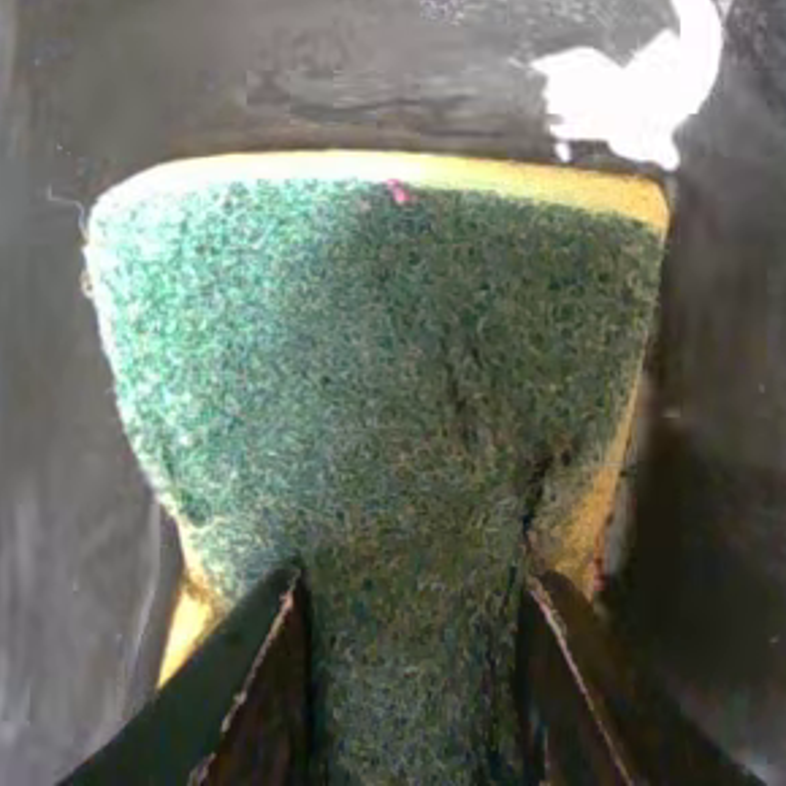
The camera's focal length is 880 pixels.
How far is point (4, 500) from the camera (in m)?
0.116
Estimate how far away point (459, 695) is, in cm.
9.4
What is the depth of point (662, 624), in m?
0.106
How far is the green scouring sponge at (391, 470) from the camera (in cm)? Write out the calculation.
True size ≈ 5.5 cm
Edge pixels: (134, 446), (617, 491)
Apparent size = √((617 - 134)² + (491 - 446)²) = 485 px
Depth = focal length · true size / apparent size = 880 · 5.5 / 485 = 10.0 cm
